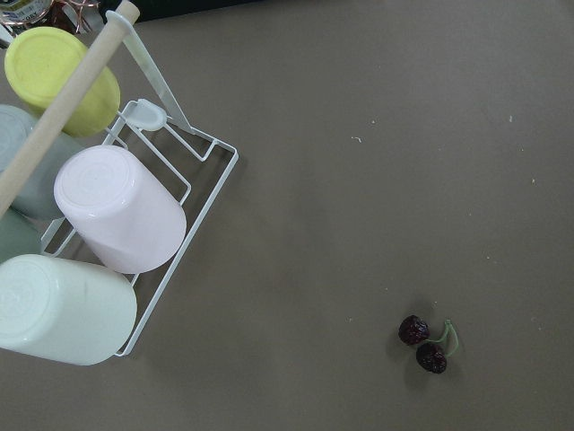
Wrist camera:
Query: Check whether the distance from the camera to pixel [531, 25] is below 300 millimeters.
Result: no
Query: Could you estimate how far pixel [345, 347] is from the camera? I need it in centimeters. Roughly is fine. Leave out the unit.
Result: 39
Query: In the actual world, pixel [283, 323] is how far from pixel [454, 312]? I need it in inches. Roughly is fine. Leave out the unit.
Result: 6
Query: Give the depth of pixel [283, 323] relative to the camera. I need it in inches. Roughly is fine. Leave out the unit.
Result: 16
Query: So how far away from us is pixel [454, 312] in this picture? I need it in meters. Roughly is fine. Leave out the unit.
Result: 0.39
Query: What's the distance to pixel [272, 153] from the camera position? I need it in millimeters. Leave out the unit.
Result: 438
